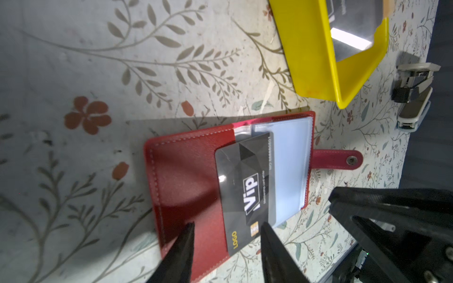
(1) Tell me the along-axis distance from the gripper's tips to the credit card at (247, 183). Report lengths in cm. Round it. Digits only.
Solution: 3
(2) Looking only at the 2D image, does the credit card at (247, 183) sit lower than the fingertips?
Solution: no
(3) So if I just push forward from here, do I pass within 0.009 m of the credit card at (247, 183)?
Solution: no
